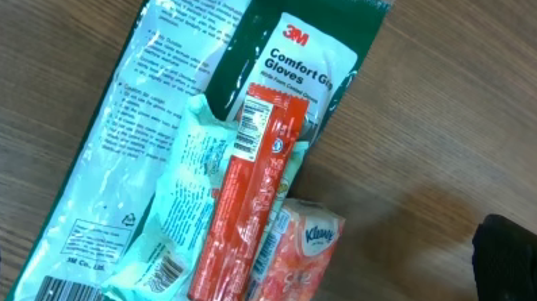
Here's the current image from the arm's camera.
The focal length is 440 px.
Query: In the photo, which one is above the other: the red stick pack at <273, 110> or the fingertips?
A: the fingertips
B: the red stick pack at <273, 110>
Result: B
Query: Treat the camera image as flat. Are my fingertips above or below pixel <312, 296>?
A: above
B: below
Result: A
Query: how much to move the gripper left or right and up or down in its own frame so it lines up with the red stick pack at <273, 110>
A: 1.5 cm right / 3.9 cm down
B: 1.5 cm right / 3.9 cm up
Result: A
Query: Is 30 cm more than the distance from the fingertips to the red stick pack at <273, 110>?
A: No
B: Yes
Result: B
